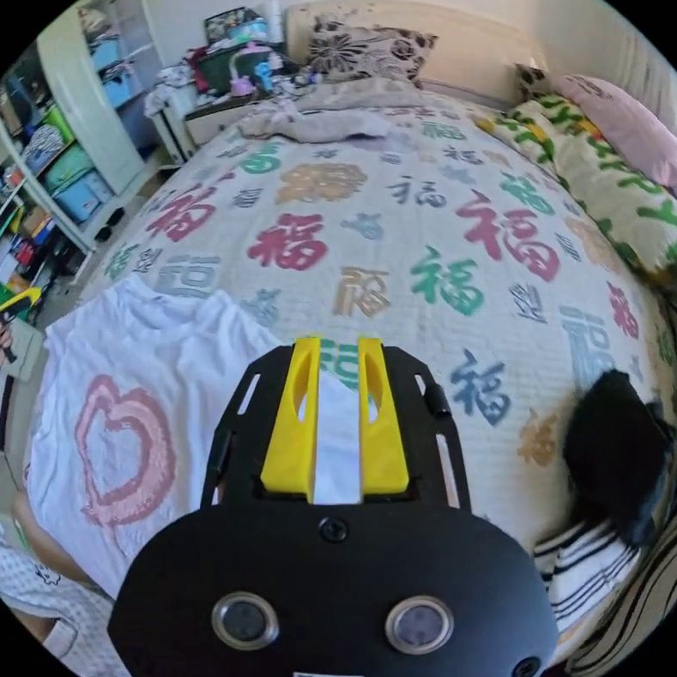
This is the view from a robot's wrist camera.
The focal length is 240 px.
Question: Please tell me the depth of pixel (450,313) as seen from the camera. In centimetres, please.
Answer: 29.2

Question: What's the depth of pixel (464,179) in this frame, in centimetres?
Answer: 43.0

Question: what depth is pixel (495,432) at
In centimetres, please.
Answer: 23.0

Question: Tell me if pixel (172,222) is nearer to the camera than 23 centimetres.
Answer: no

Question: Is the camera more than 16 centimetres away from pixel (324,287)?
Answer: yes

